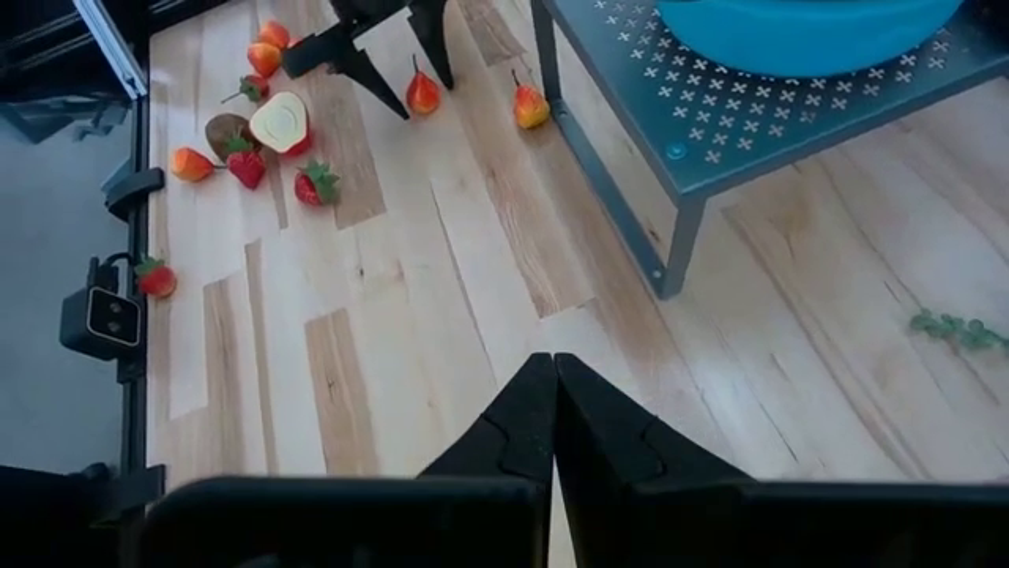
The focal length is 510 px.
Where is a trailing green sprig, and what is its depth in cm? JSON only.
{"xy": [948, 328], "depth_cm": 30.8}
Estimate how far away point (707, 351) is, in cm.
33.8
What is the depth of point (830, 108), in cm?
24.0
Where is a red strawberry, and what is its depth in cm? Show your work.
Location: (317, 180)
Edge pixels: (316, 161), (316, 204)
Apparent size = 204 − 161 = 43 px
Physical size ≈ 3.6 cm
Distance = focal length × physical size ÷ apparent size = 510 × 3.6 ÷ 43 = 42.7 cm
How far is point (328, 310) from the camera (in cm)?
41.1
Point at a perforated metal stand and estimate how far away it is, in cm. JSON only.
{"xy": [722, 125], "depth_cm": 24.8}
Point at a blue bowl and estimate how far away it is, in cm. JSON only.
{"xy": [785, 38], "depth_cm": 21.2}
